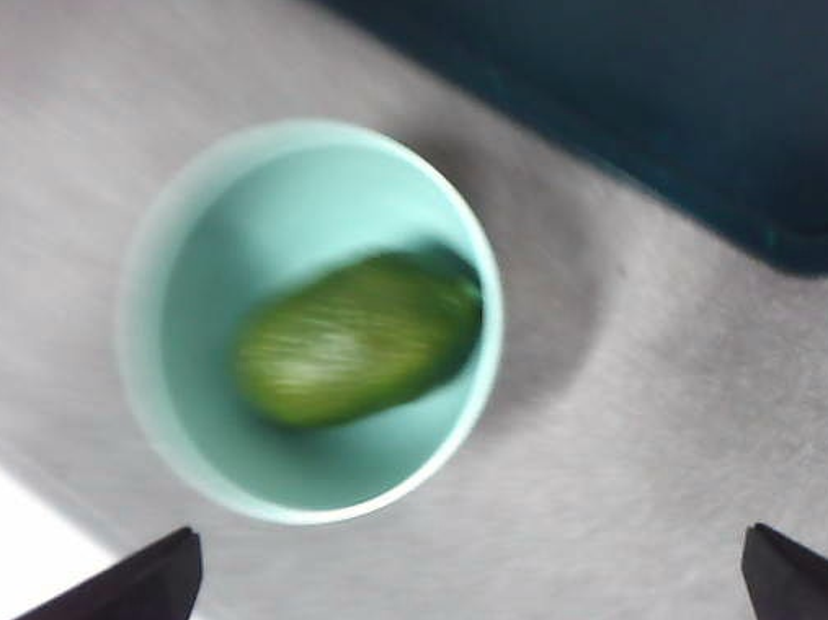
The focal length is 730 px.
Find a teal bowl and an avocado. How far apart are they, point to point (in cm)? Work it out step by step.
Teal bowl: at (288, 221), depth ≈ 25.8 cm
Avocado: at (356, 336), depth ≈ 22.9 cm
Gap across the image ≈ 5.1 cm
Depth gap = 25.8 - 22.9 = 2.9 cm
Total distance = √(gap across the image² + depth gap²) = √(5.1² + 2.9²) = 5.9 cm
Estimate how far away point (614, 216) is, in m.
0.256
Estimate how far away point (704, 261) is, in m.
0.248
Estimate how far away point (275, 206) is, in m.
0.252
